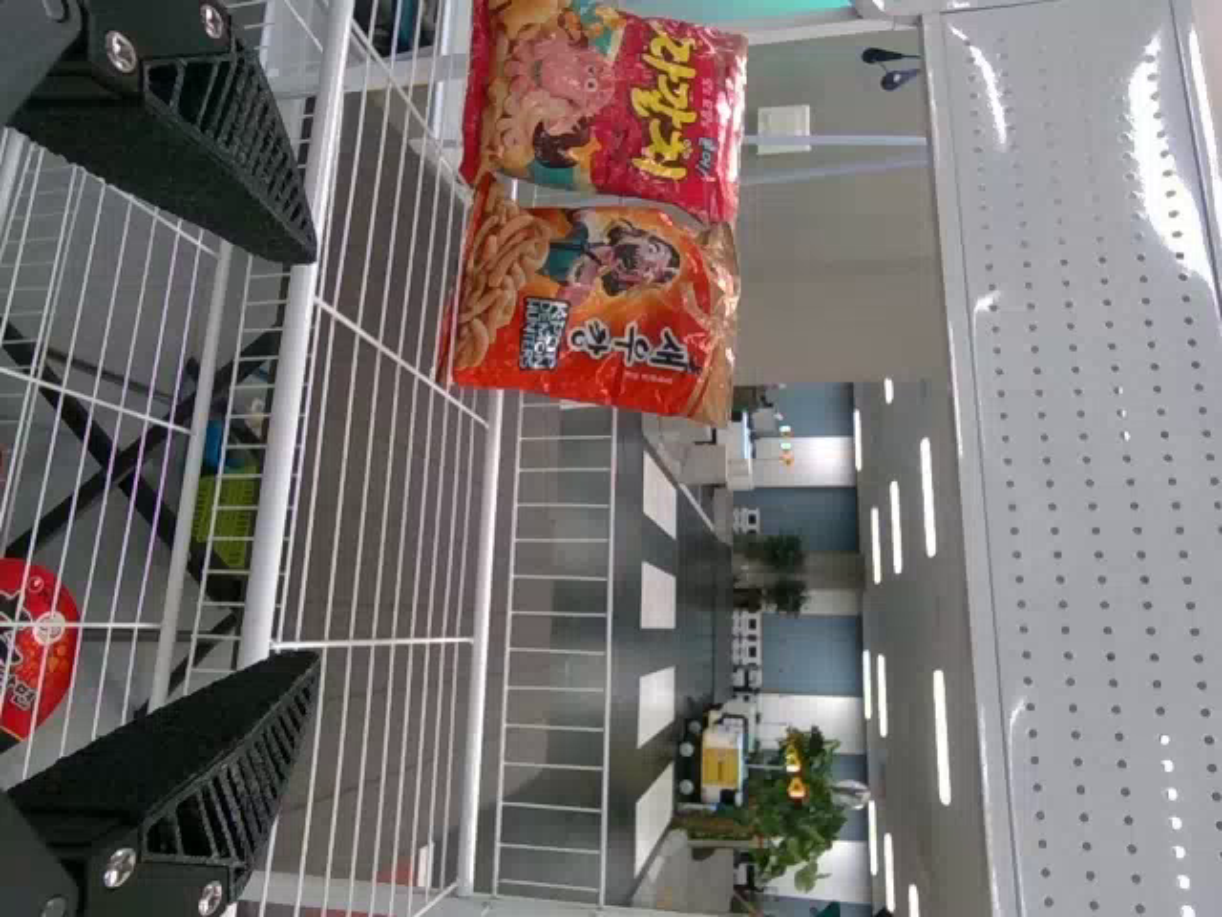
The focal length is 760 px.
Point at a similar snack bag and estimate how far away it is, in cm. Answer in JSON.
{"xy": [592, 96], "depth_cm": 54.6}
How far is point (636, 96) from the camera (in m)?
0.555
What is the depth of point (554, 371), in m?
0.538
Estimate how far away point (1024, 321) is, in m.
0.529
